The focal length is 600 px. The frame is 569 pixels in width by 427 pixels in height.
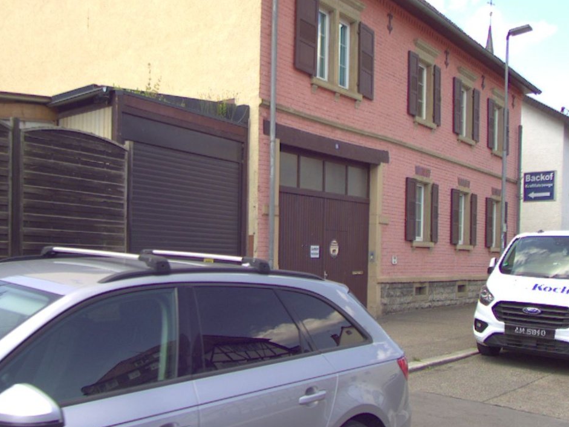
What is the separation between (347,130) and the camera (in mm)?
13517

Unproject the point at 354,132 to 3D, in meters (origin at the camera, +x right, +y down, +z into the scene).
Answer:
(1.48, -1.69, 13.78)

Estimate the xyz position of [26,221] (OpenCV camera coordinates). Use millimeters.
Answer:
(-3147, 72, 6992)

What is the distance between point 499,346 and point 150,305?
813 centimetres

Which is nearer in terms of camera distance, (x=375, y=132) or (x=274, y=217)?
(x=274, y=217)

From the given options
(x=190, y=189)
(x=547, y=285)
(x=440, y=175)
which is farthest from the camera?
(x=440, y=175)

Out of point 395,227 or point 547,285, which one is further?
point 395,227

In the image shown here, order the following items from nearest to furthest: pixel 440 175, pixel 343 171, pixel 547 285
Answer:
1. pixel 547 285
2. pixel 343 171
3. pixel 440 175

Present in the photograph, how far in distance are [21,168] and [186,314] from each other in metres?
4.61

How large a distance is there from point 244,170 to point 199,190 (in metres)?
1.26

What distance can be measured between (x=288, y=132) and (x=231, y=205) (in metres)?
1.95

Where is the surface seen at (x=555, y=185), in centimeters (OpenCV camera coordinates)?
(901, -84, 2210)

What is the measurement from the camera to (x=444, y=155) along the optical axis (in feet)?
57.9

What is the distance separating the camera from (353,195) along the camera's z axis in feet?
46.0

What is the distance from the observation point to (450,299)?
17.9 m

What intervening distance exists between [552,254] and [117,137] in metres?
7.46

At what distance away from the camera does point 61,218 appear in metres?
7.39

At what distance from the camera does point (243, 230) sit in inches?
428

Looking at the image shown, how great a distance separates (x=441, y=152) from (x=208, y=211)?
30.2ft

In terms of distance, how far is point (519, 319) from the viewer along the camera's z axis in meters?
8.96

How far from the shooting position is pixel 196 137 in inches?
392

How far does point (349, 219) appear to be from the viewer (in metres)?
13.9

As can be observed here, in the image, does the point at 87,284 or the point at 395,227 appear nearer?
the point at 87,284
